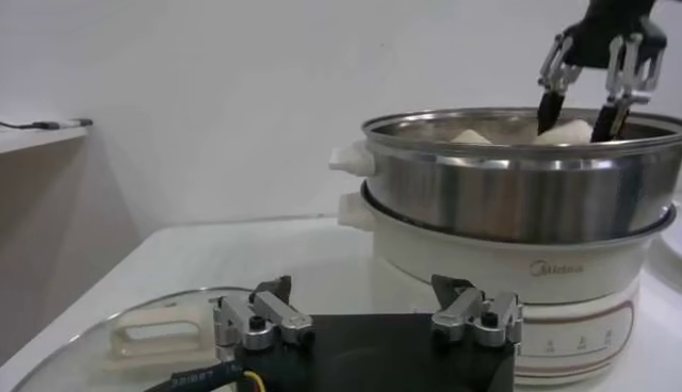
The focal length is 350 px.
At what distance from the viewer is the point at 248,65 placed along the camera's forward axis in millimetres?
630

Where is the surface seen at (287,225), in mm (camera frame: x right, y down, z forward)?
(-113, 51, 692)

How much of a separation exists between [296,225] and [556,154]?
1.711 ft

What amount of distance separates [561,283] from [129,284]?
54.5 cm

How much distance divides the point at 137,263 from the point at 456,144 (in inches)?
21.50

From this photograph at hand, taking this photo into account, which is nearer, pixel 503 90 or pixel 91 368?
pixel 91 368

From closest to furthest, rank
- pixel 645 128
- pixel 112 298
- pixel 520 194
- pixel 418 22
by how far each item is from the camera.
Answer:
pixel 520 194 < pixel 645 128 < pixel 112 298 < pixel 418 22

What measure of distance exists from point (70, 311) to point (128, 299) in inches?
2.71

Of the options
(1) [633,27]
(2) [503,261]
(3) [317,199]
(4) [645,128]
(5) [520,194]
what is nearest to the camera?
(5) [520,194]

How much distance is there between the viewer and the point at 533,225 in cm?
25.1

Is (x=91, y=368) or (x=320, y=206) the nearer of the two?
(x=91, y=368)

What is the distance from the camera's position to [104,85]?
63.2 centimetres

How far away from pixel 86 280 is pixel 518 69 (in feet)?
3.204

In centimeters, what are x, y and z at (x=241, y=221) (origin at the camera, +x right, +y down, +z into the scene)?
(-21.2, 4.5, 72.1)

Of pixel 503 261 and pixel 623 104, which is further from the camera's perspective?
pixel 623 104

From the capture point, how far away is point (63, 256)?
72.8 cm

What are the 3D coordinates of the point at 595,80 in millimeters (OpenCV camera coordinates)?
(471, -223, 650)

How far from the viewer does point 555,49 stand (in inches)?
14.39

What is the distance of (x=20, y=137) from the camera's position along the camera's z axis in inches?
20.79

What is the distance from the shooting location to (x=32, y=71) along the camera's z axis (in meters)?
0.621

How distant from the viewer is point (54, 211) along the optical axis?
0.697m

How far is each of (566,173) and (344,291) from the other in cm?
31.3

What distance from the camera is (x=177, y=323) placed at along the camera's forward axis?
1.061 feet
